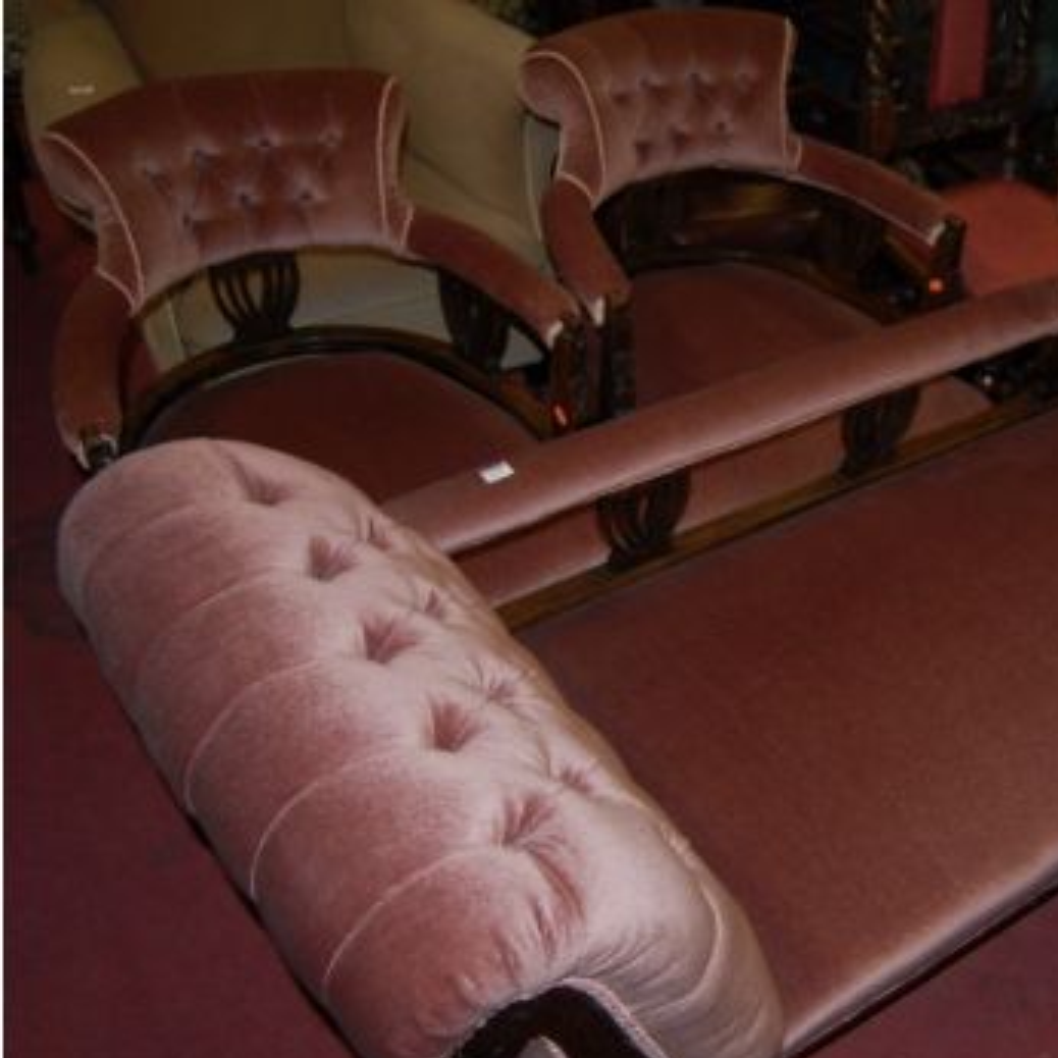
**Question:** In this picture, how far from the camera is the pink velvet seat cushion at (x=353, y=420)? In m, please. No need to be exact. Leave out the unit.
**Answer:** 2.1

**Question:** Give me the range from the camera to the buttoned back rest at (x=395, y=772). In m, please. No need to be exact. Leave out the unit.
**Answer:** 1.3

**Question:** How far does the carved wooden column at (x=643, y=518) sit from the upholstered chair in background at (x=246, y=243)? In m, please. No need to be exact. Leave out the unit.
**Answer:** 0.6

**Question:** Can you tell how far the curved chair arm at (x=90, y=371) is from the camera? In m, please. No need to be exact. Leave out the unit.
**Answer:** 1.9

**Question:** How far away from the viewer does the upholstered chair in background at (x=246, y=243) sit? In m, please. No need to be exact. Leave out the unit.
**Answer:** 2.1

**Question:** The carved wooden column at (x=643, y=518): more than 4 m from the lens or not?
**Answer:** Nope.

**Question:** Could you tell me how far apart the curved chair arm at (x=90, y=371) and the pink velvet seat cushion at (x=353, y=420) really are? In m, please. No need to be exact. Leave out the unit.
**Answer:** 0.3

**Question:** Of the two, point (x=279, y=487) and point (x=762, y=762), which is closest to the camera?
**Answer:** point (x=279, y=487)

